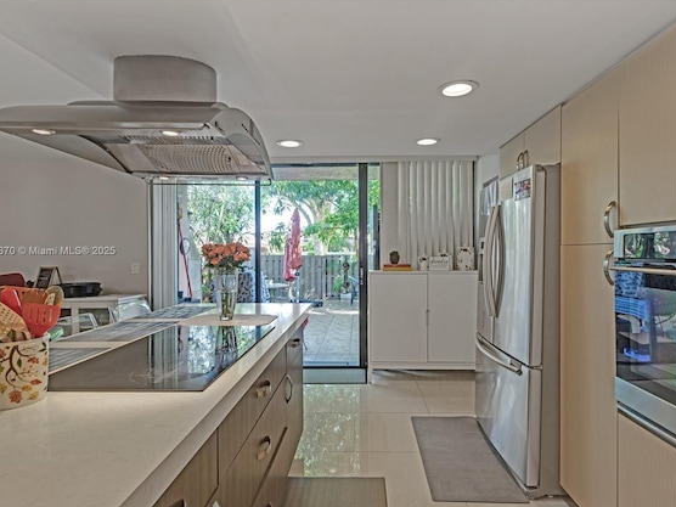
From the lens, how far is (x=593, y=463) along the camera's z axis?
1.92m

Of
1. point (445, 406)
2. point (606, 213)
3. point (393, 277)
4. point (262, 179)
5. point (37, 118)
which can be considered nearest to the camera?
point (37, 118)

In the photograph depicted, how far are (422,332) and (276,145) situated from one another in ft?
7.44

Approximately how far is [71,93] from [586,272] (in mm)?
3173

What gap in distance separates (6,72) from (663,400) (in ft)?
11.4

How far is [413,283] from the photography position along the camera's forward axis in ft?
13.9

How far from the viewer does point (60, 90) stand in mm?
2691

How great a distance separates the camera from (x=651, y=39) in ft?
5.11

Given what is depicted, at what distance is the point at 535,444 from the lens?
225 centimetres

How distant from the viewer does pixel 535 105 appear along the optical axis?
91.8 inches

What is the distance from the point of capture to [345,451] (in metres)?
2.83

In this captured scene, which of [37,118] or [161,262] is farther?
[161,262]

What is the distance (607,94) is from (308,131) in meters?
1.88

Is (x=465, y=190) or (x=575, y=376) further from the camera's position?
(x=465, y=190)

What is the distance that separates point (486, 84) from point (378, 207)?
103 inches

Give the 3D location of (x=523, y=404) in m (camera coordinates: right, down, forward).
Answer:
(1.02, 0.83, 2.31)

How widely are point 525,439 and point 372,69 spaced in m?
2.06

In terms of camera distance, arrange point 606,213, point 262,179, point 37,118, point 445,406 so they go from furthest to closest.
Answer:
point 445,406
point 262,179
point 606,213
point 37,118

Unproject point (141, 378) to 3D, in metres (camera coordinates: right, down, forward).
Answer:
(-0.58, 0.37, 1.28)

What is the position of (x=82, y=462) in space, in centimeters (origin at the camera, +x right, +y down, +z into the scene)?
(-45, 37, 77)

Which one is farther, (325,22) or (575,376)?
(575,376)

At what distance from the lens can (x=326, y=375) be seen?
14.8 ft

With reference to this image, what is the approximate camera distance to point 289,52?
1.75m
